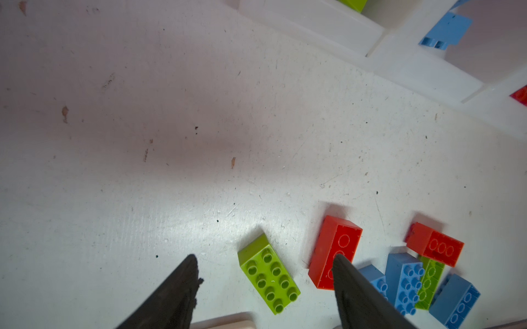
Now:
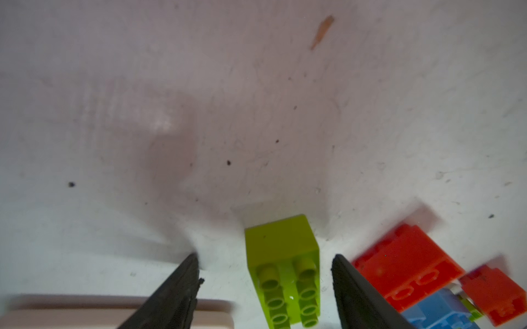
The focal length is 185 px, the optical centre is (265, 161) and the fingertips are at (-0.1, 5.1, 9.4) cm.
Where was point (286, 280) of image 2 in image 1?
[262, 267]
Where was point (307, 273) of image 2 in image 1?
[269, 257]
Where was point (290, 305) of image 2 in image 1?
[275, 287]
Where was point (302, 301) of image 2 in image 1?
[278, 279]
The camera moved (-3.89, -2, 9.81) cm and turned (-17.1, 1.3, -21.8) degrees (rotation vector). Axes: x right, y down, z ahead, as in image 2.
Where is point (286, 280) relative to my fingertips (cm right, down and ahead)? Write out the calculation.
Same point in image 1: (262, 267)
Lens distortion: small
Without the rotation = (262, 267) rotated by (17.1, -1.3, 21.8) degrees = (233, 196)
Shift in y = 196 - 280 = -84 px
Pixels from centre = 196 - 161 = 35 px
Depth = (focal length × move down - pixels from centre × move ahead) / shift = (185 × (-2) - 35 × 9.81) / (-84) = (-370 - 343.35) / (-84) = -713.35 / (-84) = 8.5 cm
Right of the camera ≈ 1.0 cm
Down from the camera ≈ 5.1 cm
From the fingertips = (right, down, depth) - fingertips = (1.0, 5.1, 8.5) - (-0.1, 5.1, 9.4) = (1.1, 0.0, -0.9) cm
Would the fingertips close on that exact spot? yes
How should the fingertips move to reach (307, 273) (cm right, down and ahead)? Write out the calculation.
Same point in image 1: (269, 257)
Lens distortion: small
Without the rotation = (269, 257) rotated by (17.1, -1.3, 21.8) degrees = (242, 190)
Shift in y = 190 - 273 = -83 px
Pixels from centre = 190 - 161 = 29 px
Depth = (focal length × move down - pixels from centre × move ahead) / shift = (185 × (-2) - 29 × 9.81) / (-83) = (-370 - 284.49) / (-83) = -654.49 / (-83) = 7.9 cm
Right of the camera ≈ 1.8 cm
Down from the camera ≈ 4.5 cm
From the fingertips = (right, down, depth) - fingertips = (1.8, 4.5, 7.9) - (-0.1, 5.1, 9.4) = (1.9, -0.6, -1.5) cm
Would the fingertips close on that exact spot? maybe
